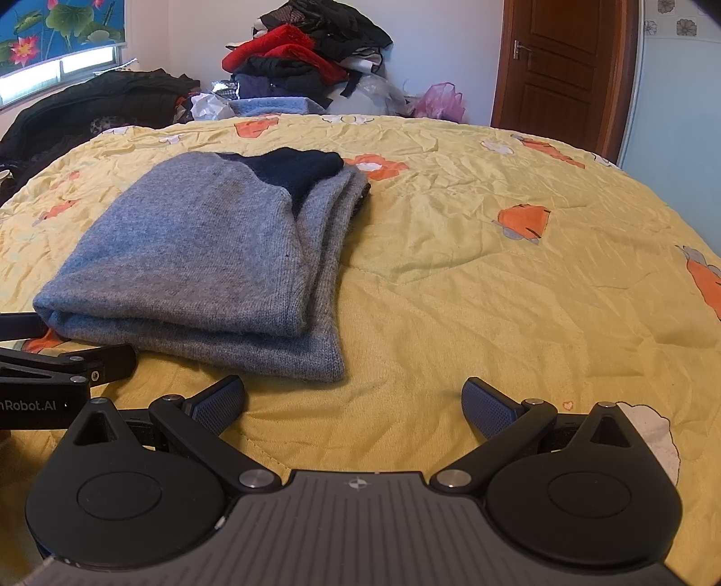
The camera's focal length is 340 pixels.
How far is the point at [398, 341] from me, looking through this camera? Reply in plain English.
The point at [398, 341] appears at a camera distance of 17.0 centimetres.
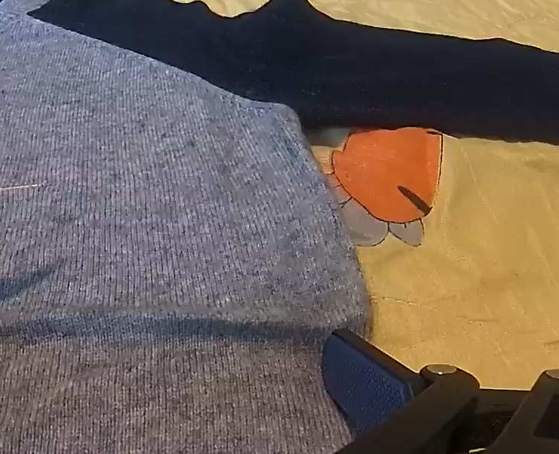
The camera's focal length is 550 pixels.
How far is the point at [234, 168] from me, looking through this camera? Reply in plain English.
The point at [234, 168] appears at a camera distance of 19.4 centimetres.
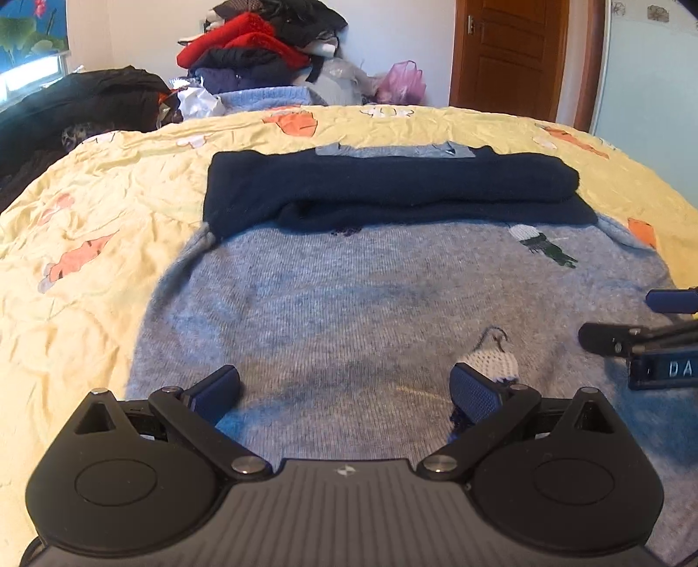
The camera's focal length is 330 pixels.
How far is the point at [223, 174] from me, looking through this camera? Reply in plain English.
The point at [223, 174] appears at a camera distance of 29.0 centimetres.
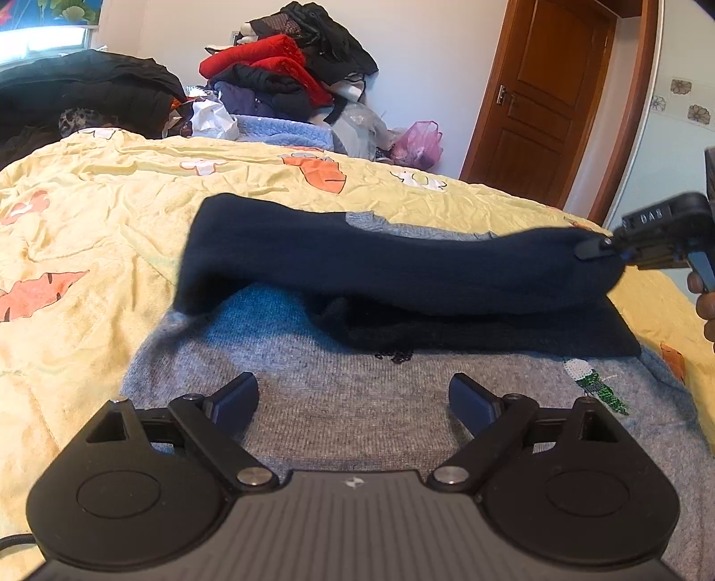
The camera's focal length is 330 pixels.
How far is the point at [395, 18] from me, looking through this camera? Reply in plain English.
The point at [395, 18] appears at a camera distance of 162.1 centimetres.
